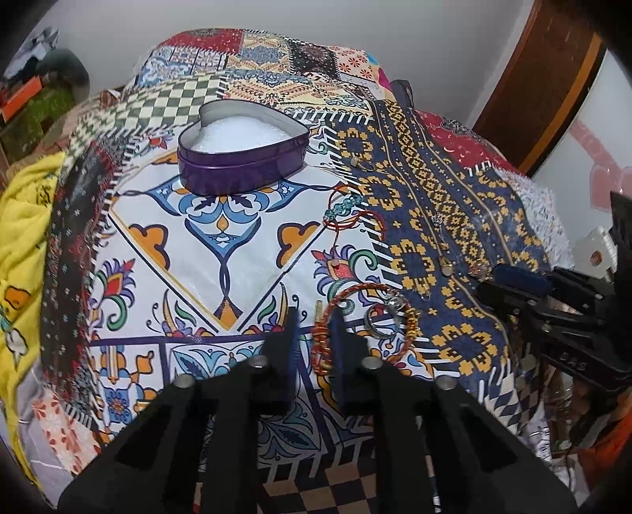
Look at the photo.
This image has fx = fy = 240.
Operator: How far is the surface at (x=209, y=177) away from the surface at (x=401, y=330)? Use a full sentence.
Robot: As the crow flies, the surface at (x=209, y=177) to the surface at (x=401, y=330) is 149 mm.
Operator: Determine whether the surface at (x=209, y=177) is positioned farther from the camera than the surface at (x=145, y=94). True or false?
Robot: False.
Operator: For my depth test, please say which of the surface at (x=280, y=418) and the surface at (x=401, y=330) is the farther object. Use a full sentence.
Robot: Between the surface at (x=280, y=418) and the surface at (x=401, y=330), the one lying at greater depth is the surface at (x=401, y=330).
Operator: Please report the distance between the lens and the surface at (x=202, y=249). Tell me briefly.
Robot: The surface at (x=202, y=249) is at a depth of 124 mm.
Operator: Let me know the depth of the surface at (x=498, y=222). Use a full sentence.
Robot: Seen from the camera, the surface at (x=498, y=222) lies at a depth of 178 mm.
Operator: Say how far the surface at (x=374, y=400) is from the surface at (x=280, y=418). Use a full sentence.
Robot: The straight-line distance between the surface at (x=374, y=400) and the surface at (x=280, y=418) is 51 mm.
